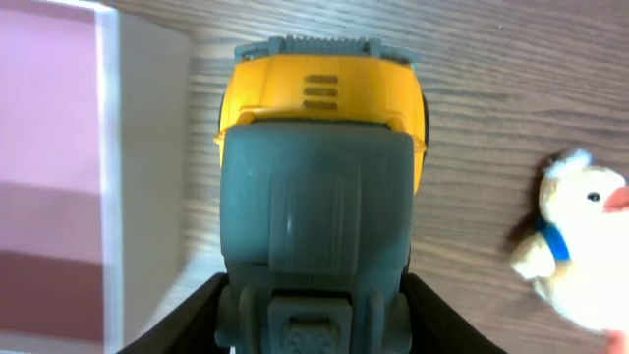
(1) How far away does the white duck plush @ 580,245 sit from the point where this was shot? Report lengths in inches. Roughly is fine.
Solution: 8
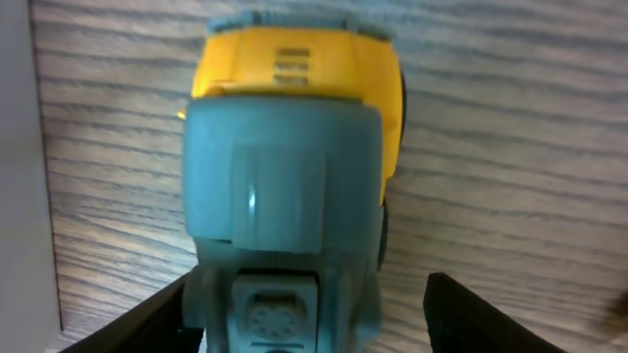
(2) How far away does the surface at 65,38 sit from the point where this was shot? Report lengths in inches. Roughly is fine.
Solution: 5
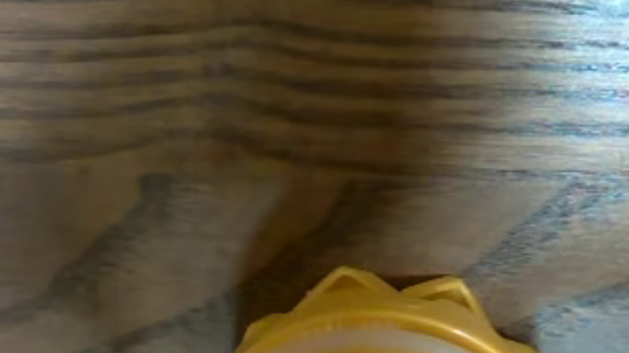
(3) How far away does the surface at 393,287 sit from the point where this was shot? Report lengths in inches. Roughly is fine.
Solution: 4
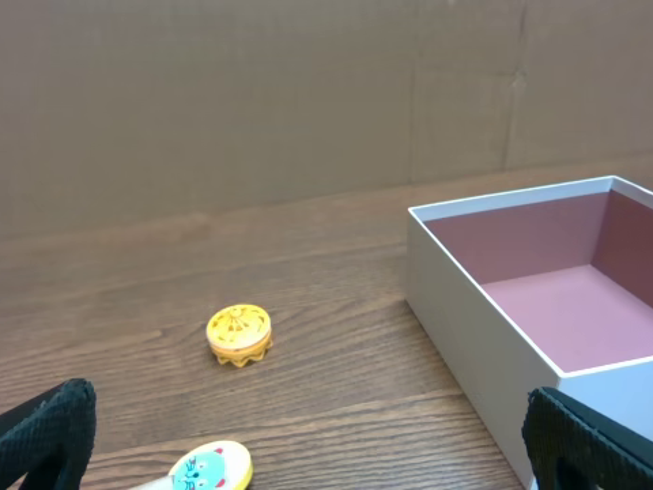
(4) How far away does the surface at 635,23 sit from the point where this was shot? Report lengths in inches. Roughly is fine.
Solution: 23
